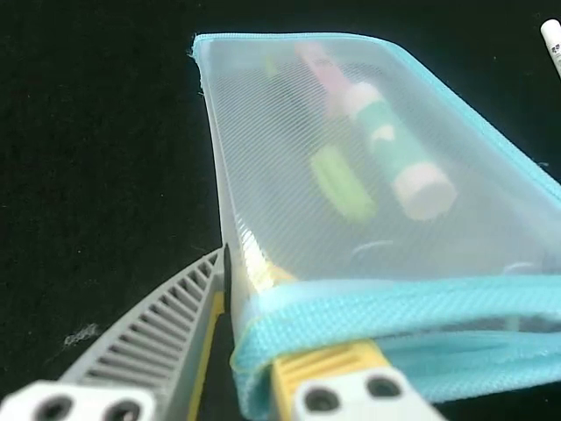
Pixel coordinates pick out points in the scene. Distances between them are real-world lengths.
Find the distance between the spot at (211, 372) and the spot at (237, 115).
It comes to 141 mm.
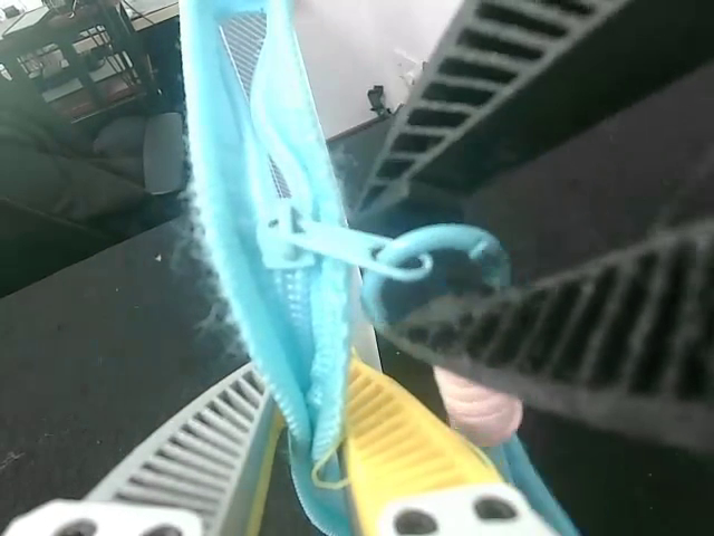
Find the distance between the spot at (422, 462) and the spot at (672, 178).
It comes to 307 mm.
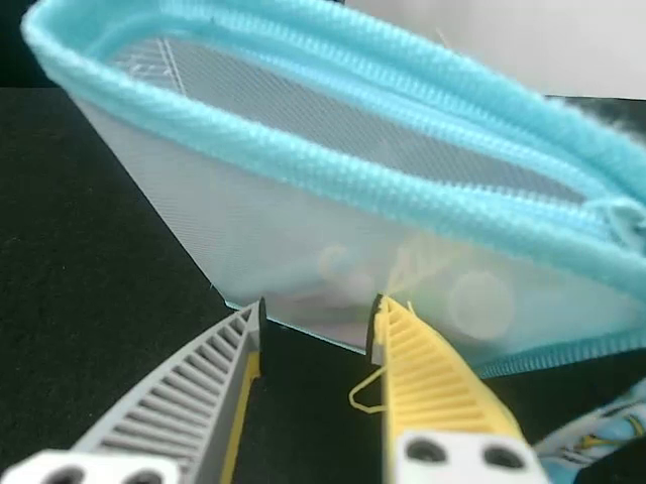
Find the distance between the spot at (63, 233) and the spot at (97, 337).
It comes to 94 mm.
